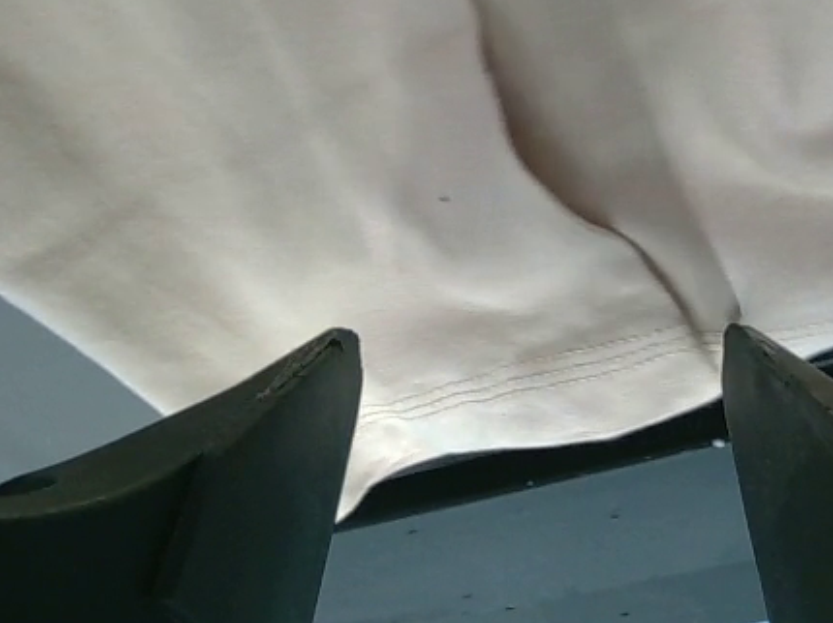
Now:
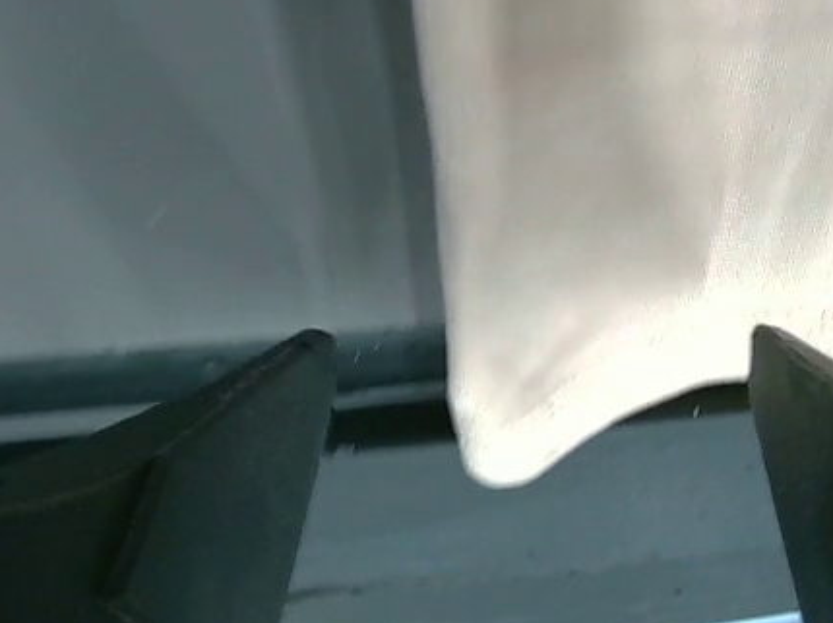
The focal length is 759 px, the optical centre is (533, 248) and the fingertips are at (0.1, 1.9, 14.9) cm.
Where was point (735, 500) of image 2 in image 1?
[619, 541]
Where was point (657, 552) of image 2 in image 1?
[575, 587]
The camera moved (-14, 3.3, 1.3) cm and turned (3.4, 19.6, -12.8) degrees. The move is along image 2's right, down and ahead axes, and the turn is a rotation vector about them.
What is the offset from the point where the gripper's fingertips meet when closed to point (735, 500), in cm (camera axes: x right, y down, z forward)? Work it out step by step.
In image 1: (619, 541)
Lens distortion: small
Without the rotation = (619, 541) rotated by (-3.4, -19.6, 12.8) degrees = (279, 588)
Shift in x = 279 − 735 = -456 px
Pixels from centre = 279 − 533 = -254 px
Depth = (focal length × move right − pixels from centre × move ahead) / shift = (759 × (-14) − (-254) × 1.3) / (-456) = (-10626 − (-330.2)) / (-456) = -10295.8 / (-456) = 22.6 cm
Right of the camera = (x − centre x) × depth / focal length = (735 − 533) × 22.6 / 759 = 6.0 cm
Down from the camera = (y − centre y) × depth / focal length = (500 − 248) × 22.6 / 759 = 7.5 cm
Offset = (right, down, depth) − fingertips = (6.0, 7.5, 22.6) − (0.1, 1.9, 14.9) = (5.9, 5.6, 7.7) cm
If I closed now, would that point be between the fingertips? no
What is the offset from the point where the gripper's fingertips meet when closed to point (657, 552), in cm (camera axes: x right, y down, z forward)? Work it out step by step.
In image 1: (575, 587)
Lens distortion: small
Without the rotation = (575, 587) rotated by (-3.4, -19.6, 12.8) degrees = (218, 635)
Shift in x = 218 − 657 = -439 px
Pixels from centre = 218 − 533 = -315 px
Depth = (focal length × move right − pixels from centre × move ahead) / shift = (759 × (-14) − (-315) × 1.3) / (-439) = (-10626 − (-409.5)) / (-439) = -10216.5 / (-439) = 23.3 cm
Right of the camera = (x − centre x) × depth / focal length = (657 − 533) × 23.3 / 759 = 3.8 cm
Down from the camera = (y − centre y) × depth / focal length = (552 − 248) × 23.3 / 759 = 9.3 cm
Offset = (right, down, depth) − fingertips = (3.8, 9.3, 23.3) − (0.1, 1.9, 14.9) = (3.7, 7.4, 8.4) cm
If I closed now, would that point be between the fingertips? no
